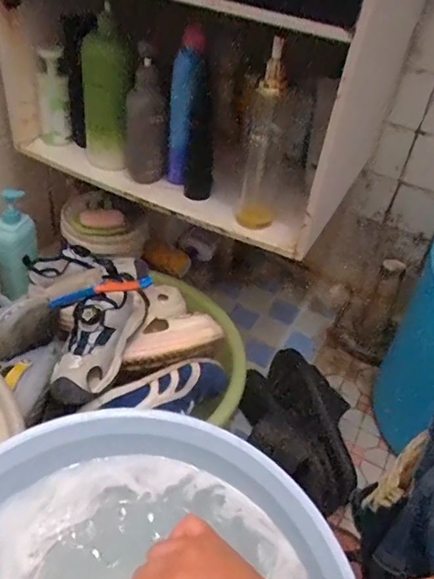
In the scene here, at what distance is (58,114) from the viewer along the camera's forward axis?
0.866m

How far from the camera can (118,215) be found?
984mm

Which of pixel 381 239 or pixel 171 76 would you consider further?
pixel 381 239

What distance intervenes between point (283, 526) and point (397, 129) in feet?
2.619

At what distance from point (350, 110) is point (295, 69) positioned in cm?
39.1

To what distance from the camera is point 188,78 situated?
699mm

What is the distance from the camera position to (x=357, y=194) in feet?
3.497

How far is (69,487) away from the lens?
474mm

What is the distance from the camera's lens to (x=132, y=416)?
49.0 centimetres

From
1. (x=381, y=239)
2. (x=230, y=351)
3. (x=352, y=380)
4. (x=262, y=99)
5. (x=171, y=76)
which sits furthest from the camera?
(x=381, y=239)

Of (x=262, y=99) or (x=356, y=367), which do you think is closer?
(x=262, y=99)

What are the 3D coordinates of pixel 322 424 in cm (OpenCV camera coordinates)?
(17.5, 22.2, 78.9)

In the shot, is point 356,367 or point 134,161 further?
point 356,367

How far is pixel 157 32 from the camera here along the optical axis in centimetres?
67.6

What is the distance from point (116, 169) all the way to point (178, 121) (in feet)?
0.552

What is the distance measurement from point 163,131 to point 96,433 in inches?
19.95

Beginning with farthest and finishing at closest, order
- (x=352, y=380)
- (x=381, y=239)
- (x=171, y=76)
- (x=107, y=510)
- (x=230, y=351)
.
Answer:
(x=381, y=239) → (x=352, y=380) → (x=230, y=351) → (x=171, y=76) → (x=107, y=510)

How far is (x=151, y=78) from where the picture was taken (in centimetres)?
73.6

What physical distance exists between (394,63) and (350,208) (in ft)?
1.098

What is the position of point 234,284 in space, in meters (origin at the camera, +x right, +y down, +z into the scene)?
(0.043, -0.011, 1.168)

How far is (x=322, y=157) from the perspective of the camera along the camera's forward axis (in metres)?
1.111

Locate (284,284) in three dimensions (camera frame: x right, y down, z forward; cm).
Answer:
(16.8, -1.1, 118.1)

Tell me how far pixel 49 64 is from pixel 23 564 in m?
0.737
